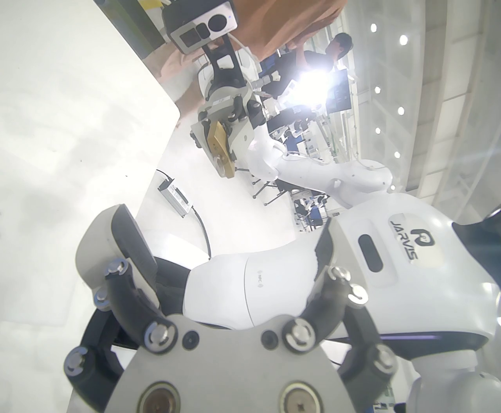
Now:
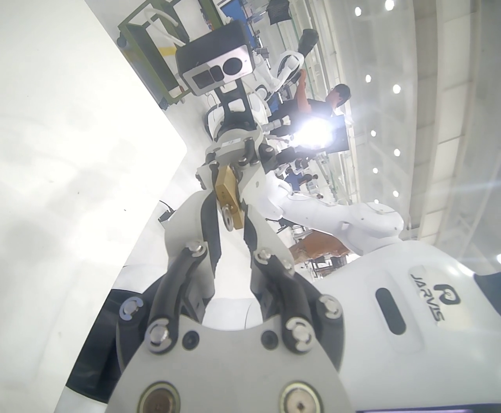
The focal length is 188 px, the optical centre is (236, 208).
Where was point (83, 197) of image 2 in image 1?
[85, 164]
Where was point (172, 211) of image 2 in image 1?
[170, 180]
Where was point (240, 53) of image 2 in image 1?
[224, 9]
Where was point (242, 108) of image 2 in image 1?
[231, 65]
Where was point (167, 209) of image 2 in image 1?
[166, 178]
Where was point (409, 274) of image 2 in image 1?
[389, 221]
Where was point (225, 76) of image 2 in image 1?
[211, 32]
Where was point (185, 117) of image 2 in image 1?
[176, 79]
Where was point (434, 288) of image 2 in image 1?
[411, 232]
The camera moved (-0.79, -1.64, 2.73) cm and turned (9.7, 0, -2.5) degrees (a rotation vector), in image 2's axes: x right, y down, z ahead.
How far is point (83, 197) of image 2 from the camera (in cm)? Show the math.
Same point in image 1: (85, 164)
Lens distortion: too large to triangulate
Depth ~ 31.0 cm
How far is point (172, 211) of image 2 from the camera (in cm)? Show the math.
Same point in image 1: (170, 180)
Lens distortion: small
With the camera's turn undone = (170, 180) rotated by (-9.7, 0, 2.5) degrees = (171, 209)
Parallax in y = 209 - 211 = -2 px, too small to triangulate
Depth ~ 132.3 cm
